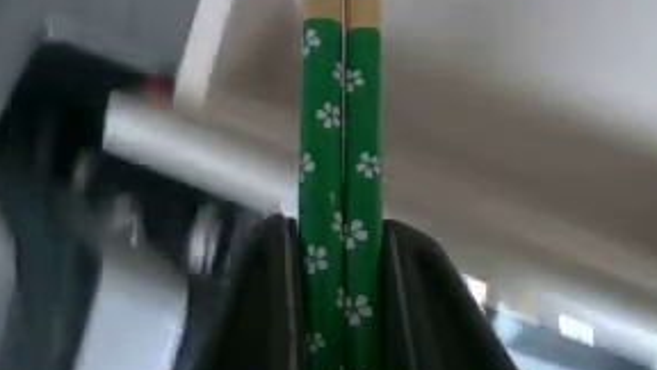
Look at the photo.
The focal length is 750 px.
Please tell me the depth of point (564, 12) as seen from the camera. I need it in centimetres.
52.7
In terms of distance to the camera, which is greater: point (541, 341) or point (432, 106)?
point (541, 341)
Distance of point (585, 272) from camera < 100 cm?
yes
